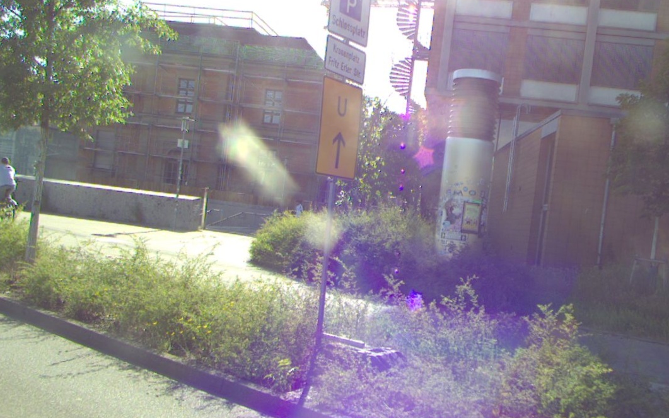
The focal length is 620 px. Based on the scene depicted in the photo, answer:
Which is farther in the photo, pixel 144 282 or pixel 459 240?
pixel 459 240

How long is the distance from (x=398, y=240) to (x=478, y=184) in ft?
6.18

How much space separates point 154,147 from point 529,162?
30675mm

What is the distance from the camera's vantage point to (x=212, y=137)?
1765 inches

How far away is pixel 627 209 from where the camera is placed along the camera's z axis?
17154 mm

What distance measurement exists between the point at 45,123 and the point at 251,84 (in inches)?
1430

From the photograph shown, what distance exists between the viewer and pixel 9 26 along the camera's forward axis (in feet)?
30.8

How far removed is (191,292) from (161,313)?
1.20 meters

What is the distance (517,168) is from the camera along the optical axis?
2417cm

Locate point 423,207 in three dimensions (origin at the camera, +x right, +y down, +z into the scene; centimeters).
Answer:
(420, -5, 2891)

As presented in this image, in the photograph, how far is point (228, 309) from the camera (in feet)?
22.8

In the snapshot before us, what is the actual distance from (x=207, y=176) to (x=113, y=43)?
118ft

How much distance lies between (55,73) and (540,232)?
15522mm

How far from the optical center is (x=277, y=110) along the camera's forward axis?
43.4 metres

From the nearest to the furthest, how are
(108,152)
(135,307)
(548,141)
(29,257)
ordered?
1. (135,307)
2. (29,257)
3. (548,141)
4. (108,152)

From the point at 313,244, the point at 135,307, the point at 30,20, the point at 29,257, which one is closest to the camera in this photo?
the point at 135,307

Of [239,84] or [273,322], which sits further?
[239,84]

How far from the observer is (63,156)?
3976 cm

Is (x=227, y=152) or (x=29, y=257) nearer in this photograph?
(x=29, y=257)

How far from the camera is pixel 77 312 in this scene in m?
7.32

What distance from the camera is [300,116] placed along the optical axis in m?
44.3

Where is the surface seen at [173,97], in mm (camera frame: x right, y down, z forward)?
(-10849, -7318, 44284)

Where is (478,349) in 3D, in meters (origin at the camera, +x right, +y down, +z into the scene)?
(1.28, 1.20, 5.40)
